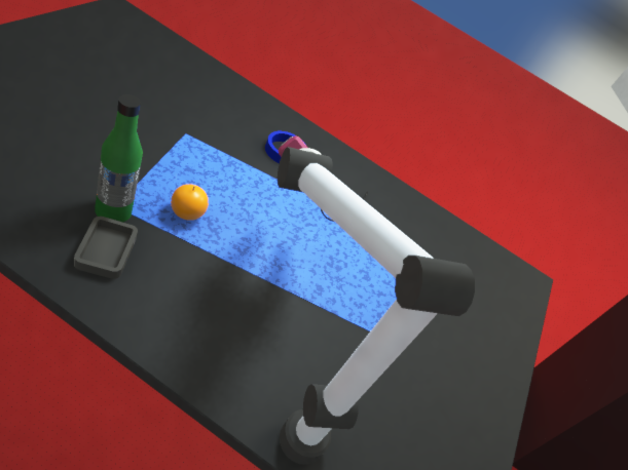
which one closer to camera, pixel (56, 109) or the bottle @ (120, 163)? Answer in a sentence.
The bottle @ (120, 163) is nearer the lens.
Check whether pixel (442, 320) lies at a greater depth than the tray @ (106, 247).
Yes
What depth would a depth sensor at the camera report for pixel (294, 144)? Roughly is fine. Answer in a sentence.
It's 32 in away.
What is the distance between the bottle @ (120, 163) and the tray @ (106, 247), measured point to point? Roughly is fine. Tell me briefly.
About 6 in.
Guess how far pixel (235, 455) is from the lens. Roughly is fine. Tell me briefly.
About 65 in.
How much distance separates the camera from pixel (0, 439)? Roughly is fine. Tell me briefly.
Looks like 57 in.
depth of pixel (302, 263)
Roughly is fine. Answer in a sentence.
It's 39 in away.
